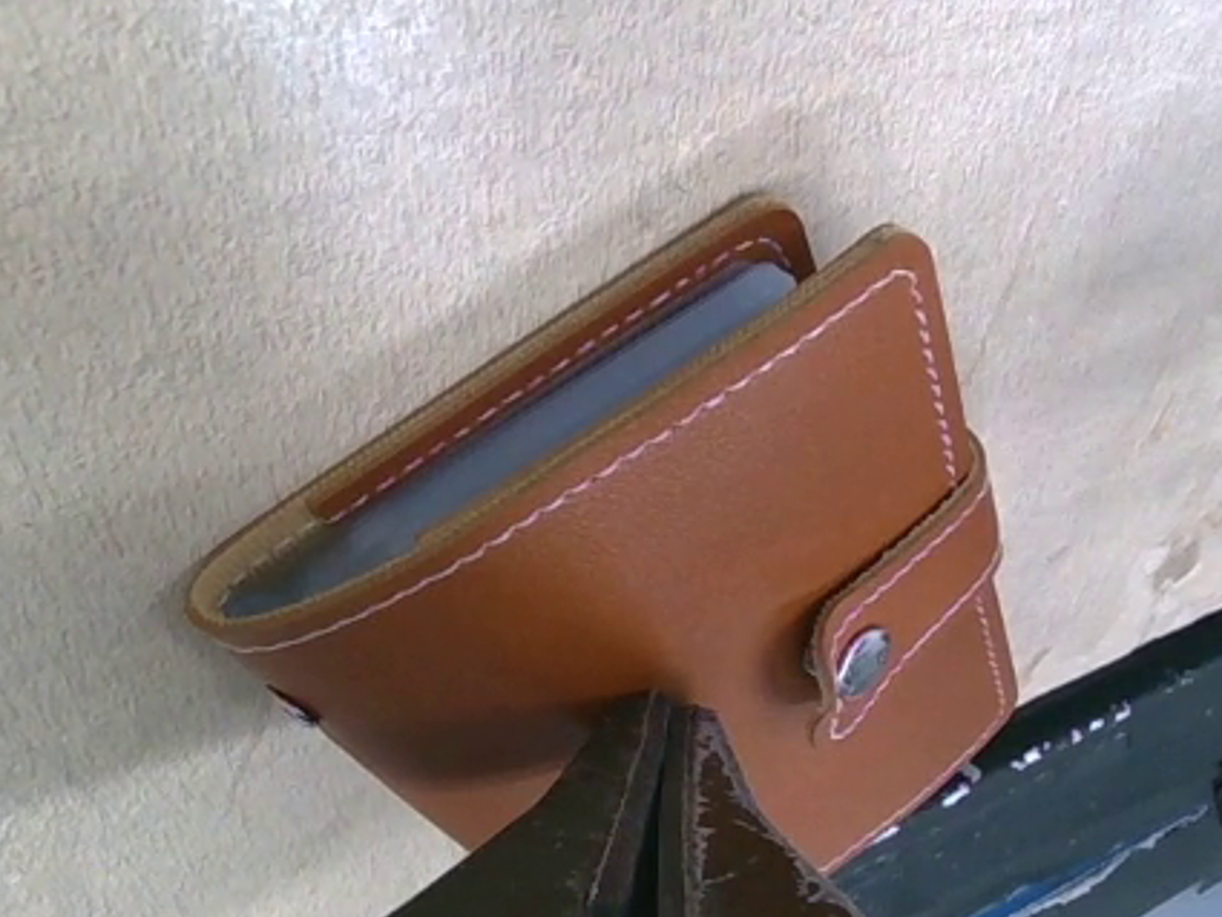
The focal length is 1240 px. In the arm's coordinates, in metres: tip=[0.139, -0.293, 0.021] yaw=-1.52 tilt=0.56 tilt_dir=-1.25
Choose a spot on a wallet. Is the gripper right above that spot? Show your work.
Wallet: at (674, 513)
Spot straight below the gripper: (598, 631)
Gap right in the image: about 0.000 m
Gap up in the image: about 0.036 m
Image right, in the arm's axes = (cos(yaw), sin(yaw)) = (cos(-1.52), sin(-1.52)) = (0.051, -0.999)
Image up, in the arm's axes = (-sin(yaw), cos(yaw)) = (0.999, 0.051)
Move = gap right * image right + gap up * image up = 0.000 * (0.051, -0.999) + 0.036 * (0.999, 0.051) = (0.036, 0.002) m
Goal = tip + move = (0.139, -0.293) + (0.036, 0.002) = (0.175, -0.291) m
Distance to move = sqrt(0.036^2 + 0.002^2) = 0.036 m
Lined up (within 0.02 m)? 0.036 >= 0.02, so no
